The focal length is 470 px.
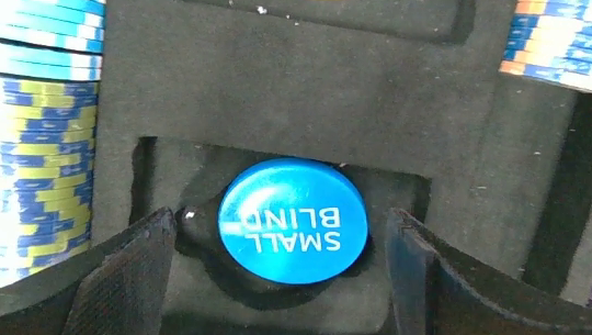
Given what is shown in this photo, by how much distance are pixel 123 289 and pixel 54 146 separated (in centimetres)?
4.8

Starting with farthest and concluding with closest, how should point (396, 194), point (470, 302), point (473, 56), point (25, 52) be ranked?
1. point (396, 194)
2. point (473, 56)
3. point (25, 52)
4. point (470, 302)

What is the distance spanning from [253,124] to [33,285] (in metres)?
0.07

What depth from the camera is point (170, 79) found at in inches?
5.28

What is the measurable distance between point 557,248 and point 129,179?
0.14 meters

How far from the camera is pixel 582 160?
157 millimetres

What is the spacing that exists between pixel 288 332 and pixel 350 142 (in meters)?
0.07

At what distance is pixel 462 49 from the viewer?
136mm

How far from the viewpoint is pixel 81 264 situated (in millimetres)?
97

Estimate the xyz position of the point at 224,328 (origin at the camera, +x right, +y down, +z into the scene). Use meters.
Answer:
(-0.025, 0.056, 0.166)

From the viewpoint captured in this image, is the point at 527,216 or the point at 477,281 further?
the point at 527,216

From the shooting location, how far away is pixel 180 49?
13.2cm

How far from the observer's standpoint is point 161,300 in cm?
13.2

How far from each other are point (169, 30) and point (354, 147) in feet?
0.21

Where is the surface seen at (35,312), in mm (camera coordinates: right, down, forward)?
(-39, 21, 70)

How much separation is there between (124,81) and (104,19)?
18mm

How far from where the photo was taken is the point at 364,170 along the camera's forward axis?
6.16 inches

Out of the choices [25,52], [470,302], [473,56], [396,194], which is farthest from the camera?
[396,194]

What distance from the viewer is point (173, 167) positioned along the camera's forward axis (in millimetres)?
153

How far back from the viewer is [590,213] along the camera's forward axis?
151 mm

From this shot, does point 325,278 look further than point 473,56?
Yes

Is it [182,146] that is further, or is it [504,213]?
[504,213]

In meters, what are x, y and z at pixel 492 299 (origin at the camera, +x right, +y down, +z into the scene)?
(0.032, 0.022, 0.077)
